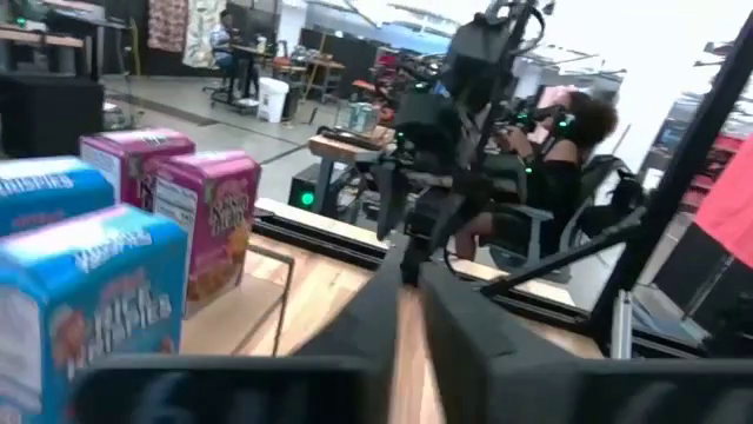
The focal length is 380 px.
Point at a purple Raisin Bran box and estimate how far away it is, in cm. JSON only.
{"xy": [207, 181], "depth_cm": 27.0}
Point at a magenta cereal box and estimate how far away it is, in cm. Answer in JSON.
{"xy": [124, 153], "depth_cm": 27.3}
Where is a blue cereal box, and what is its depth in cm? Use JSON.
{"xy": [92, 272], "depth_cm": 15.1}
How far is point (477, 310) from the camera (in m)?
0.075
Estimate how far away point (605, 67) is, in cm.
430.7
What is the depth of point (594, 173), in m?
1.969
